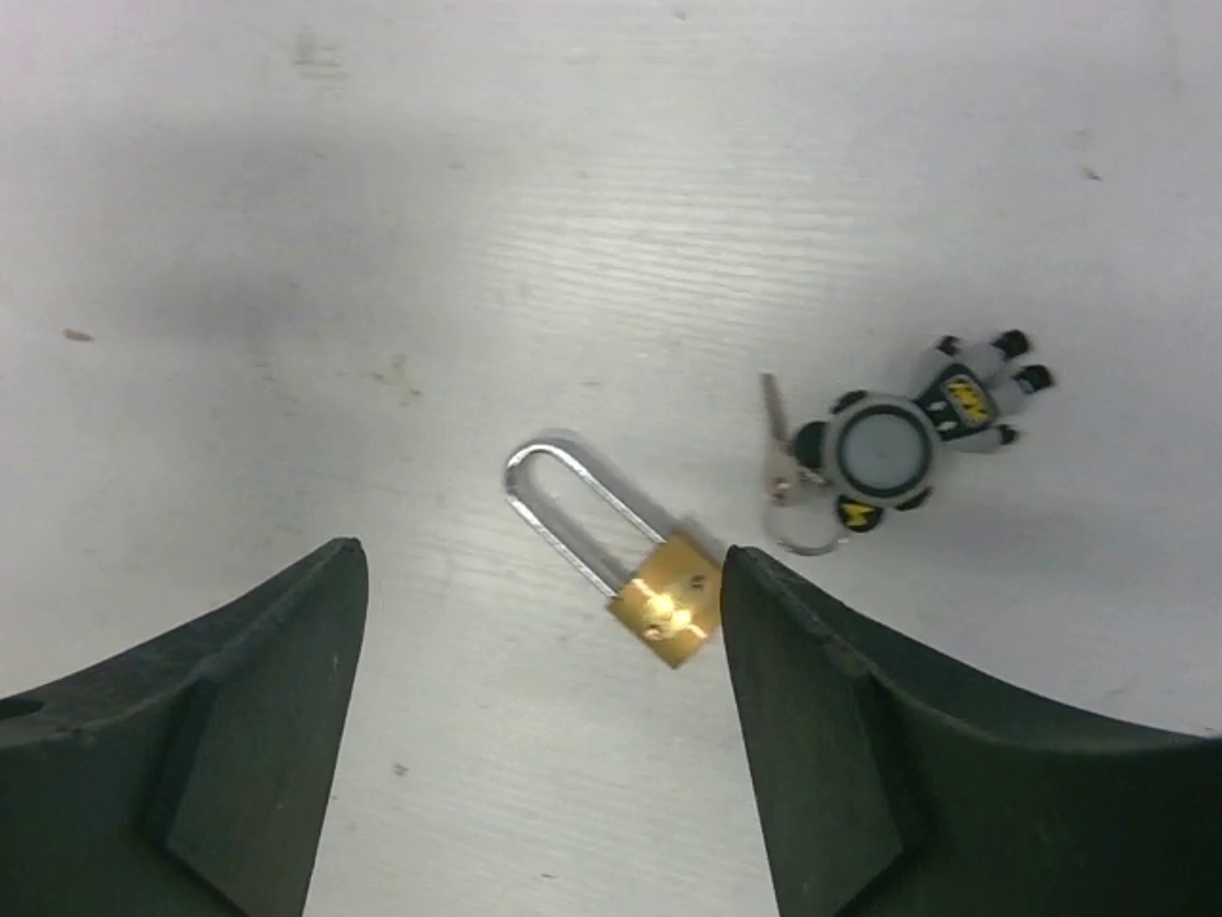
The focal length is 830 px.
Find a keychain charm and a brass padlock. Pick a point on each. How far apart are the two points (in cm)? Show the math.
Keychain charm: at (863, 453), depth: about 19.5 cm
Brass padlock: at (661, 597), depth: about 22.7 cm
Difference in the image plane: about 5.8 cm
Depth difference = 22.7 - 19.5 = 3.2 cm
Straight-line distance = sqrt(difference in the image plane^2 + depth difference^2) = sqrt(5.8^2 + 3.2^2) = 6.6 cm
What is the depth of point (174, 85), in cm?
25.9
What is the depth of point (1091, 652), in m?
0.20
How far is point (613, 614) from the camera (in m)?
0.23
